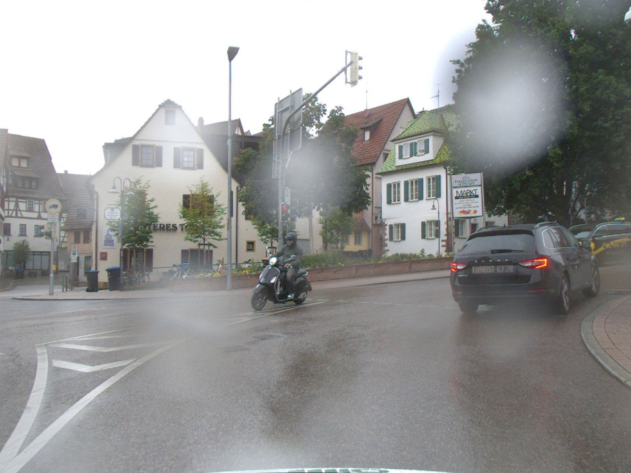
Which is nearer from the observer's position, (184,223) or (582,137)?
(582,137)

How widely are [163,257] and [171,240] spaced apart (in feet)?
3.73

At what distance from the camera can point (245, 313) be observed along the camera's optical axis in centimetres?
1328

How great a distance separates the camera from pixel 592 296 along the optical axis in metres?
12.4

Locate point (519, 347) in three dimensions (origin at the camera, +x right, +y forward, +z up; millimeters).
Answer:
(2565, 8045, -1324)

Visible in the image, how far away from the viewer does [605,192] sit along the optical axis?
3061cm

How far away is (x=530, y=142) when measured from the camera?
2991 cm

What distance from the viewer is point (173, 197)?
39587 millimetres

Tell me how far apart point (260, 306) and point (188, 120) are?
28.0 metres

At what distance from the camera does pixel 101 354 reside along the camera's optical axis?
8338mm

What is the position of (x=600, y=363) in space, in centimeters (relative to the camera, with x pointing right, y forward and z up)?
(313, 704, -133)

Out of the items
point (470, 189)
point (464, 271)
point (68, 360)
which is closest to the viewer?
point (68, 360)

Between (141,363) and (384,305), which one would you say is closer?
(141,363)

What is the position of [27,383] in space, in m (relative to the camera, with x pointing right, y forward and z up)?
(-3.04, 6.68, -1.48)

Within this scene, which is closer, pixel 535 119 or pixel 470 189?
pixel 470 189

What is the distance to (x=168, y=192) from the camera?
130ft

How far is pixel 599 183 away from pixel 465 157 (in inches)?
257

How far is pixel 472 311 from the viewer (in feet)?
36.0

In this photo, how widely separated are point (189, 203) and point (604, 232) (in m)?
25.3

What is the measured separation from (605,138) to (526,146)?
3444 mm

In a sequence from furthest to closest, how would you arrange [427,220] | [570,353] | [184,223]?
[427,220]
[184,223]
[570,353]

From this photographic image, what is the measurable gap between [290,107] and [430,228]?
3068cm

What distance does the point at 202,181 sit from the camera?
40.2m
